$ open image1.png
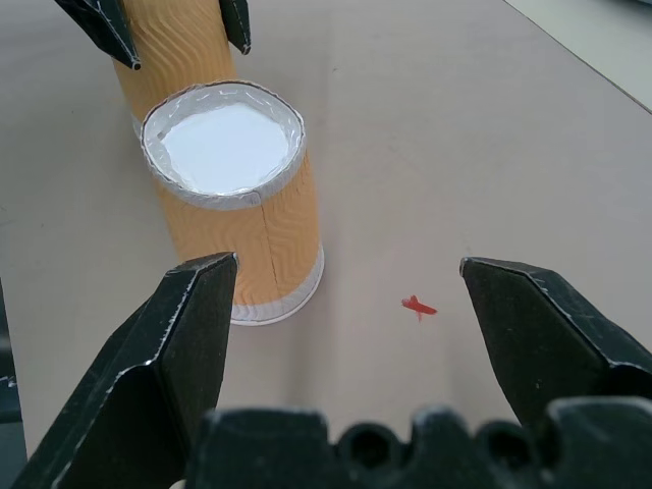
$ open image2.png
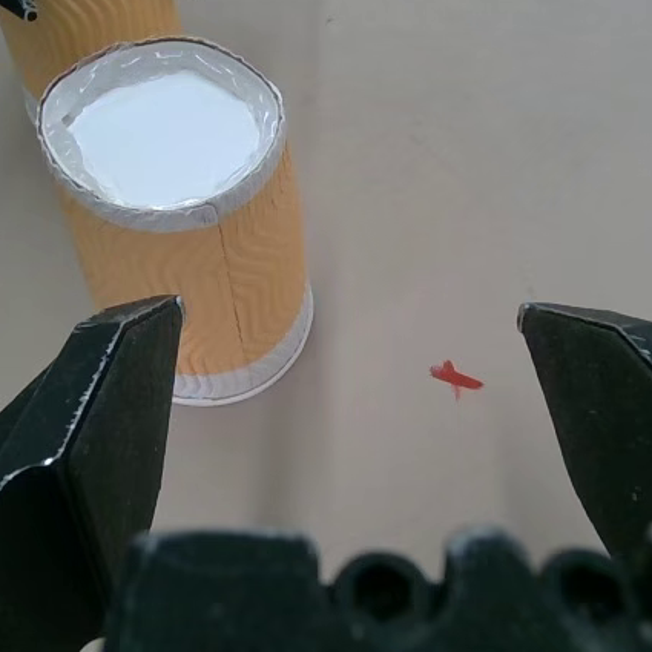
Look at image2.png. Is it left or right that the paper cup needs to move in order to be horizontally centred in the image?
right
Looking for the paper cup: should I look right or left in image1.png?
left
